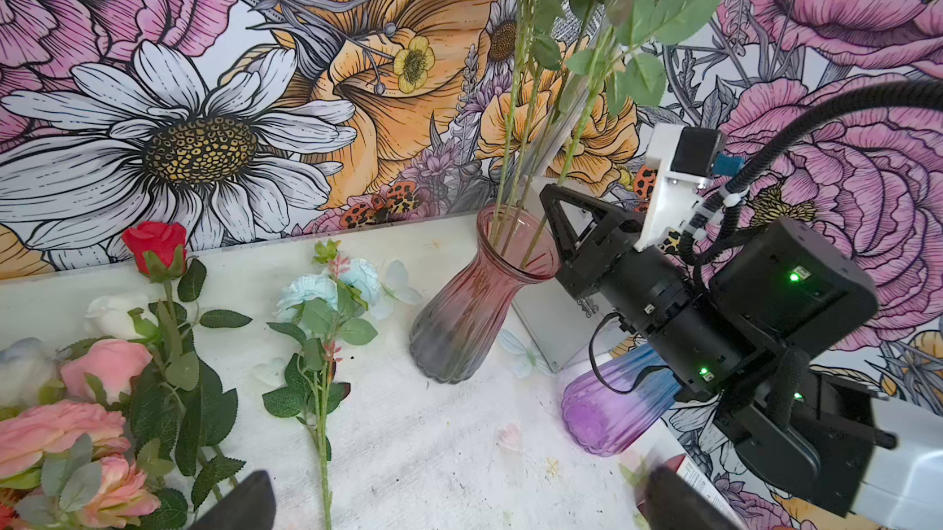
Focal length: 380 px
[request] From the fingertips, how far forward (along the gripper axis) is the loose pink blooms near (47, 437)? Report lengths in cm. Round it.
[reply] Around 11 cm.
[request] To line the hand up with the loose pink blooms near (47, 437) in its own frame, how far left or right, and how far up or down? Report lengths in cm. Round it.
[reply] Left 27 cm, then down 11 cm.
